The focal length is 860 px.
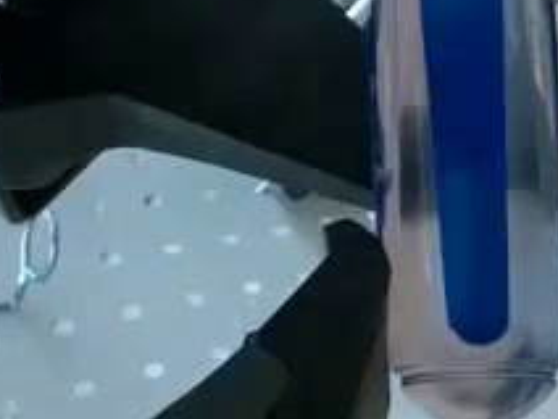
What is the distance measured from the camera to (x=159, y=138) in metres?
0.127

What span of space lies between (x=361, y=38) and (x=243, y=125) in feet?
0.069

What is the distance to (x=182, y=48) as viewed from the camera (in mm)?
124

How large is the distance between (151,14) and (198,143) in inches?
0.83

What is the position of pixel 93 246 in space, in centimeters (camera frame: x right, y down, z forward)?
(-7.5, 1.4, 37.2)

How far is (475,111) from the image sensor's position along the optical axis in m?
0.090

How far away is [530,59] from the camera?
0.092 m

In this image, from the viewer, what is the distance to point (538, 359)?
0.088 metres

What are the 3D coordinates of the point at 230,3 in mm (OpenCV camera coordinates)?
(-7, -31, 127)

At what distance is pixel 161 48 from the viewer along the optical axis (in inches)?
4.91

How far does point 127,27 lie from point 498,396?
7.5 centimetres

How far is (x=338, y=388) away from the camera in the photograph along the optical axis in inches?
2.65

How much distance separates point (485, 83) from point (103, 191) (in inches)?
12.30

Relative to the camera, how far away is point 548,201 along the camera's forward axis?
9.0 cm

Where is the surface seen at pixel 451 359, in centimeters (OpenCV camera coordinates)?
(1.8, 1.6, 8.9)

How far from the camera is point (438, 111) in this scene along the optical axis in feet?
0.301
